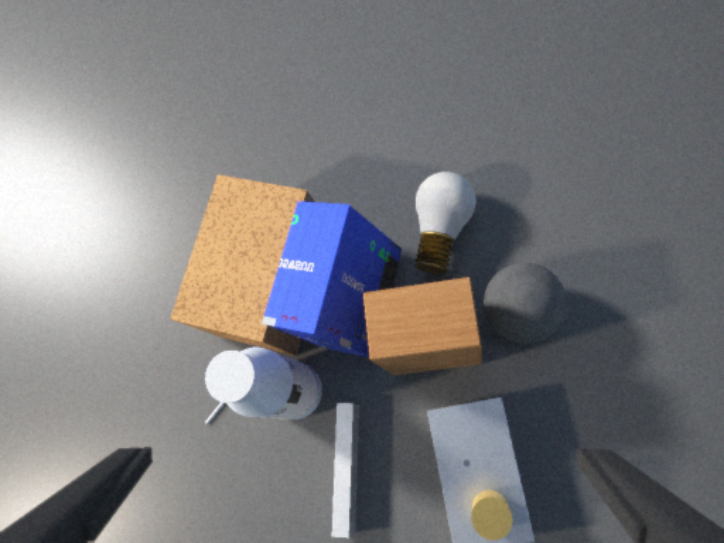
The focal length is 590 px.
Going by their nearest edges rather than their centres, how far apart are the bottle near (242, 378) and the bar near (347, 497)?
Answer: Roughly 19 mm.
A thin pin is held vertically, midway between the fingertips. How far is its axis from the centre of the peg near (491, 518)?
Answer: Roughly 53 mm.
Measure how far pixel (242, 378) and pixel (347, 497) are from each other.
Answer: Roughly 133 mm.
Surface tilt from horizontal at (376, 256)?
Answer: Roughly 73 deg.
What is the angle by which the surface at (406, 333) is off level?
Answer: Roughly 0 deg.
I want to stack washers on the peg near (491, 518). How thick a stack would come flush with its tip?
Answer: Roughly 44 mm.
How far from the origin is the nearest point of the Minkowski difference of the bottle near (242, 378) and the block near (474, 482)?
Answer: Roughly 85 mm.
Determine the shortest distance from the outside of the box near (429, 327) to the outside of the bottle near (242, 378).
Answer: Roughly 57 mm.
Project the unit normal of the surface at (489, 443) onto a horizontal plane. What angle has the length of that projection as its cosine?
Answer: Roughly 90 deg.
